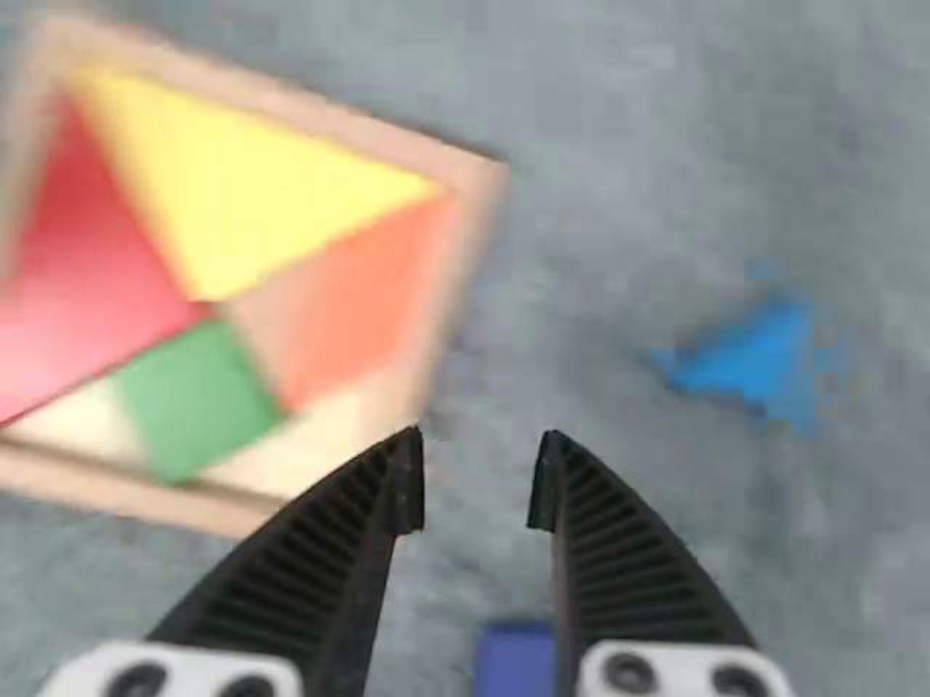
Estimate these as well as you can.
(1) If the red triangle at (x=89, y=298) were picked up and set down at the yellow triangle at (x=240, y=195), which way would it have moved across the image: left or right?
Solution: right
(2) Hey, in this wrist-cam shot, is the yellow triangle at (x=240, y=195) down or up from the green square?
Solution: up
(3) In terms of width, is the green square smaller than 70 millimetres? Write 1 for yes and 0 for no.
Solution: 1
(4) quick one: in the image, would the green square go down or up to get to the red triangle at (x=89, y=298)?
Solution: up
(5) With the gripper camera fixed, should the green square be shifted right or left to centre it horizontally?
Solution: right
